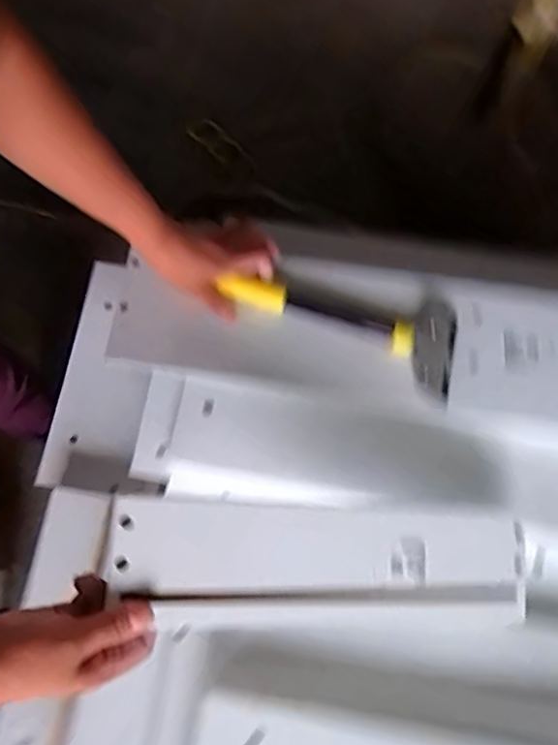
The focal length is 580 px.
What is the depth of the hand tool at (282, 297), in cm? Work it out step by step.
Edge pixels: (217, 280), (448, 391)
Actual span parallel to the image plane ≈ 27.8 cm
Span in pixels = √((448 − 217)² + (391 − 280)²) = 256 px
Depth = focal length × actual span / span in pixels = 580 × 27.8 / 256 = 63.0 cm
